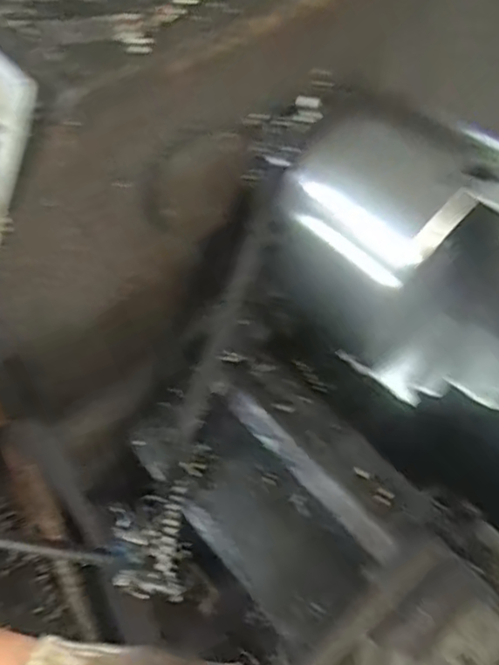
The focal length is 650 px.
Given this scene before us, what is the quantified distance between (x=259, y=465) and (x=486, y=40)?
0.497m

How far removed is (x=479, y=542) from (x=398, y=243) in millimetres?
251

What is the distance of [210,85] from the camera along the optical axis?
465mm

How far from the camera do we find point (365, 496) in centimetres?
56.2

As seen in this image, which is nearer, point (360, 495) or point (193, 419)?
point (360, 495)

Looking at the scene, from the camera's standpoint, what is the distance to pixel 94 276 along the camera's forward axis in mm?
514

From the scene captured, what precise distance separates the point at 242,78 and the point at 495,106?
475mm

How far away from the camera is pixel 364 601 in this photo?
50.5 cm

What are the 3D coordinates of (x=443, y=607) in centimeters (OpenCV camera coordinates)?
(14.3, 20.2, 49.1)

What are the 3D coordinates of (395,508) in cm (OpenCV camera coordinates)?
(12.3, 14.8, 55.7)

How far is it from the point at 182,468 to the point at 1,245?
1.028 feet

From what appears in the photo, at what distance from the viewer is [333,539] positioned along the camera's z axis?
622mm

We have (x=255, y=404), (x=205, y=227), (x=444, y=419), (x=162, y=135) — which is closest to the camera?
(x=162, y=135)

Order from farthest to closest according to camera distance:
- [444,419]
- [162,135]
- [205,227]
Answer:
[444,419] > [205,227] > [162,135]

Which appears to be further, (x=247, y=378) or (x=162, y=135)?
(x=247, y=378)

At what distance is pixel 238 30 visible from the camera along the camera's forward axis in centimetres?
45.1

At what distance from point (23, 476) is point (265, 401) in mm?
782

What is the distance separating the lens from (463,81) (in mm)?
717

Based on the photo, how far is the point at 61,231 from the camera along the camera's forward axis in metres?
0.453

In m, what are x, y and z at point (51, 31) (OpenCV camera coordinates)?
(-0.136, -0.206, 0.430)

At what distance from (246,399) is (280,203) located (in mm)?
205

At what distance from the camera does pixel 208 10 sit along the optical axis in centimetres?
44.8

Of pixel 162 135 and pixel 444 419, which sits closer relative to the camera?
pixel 162 135
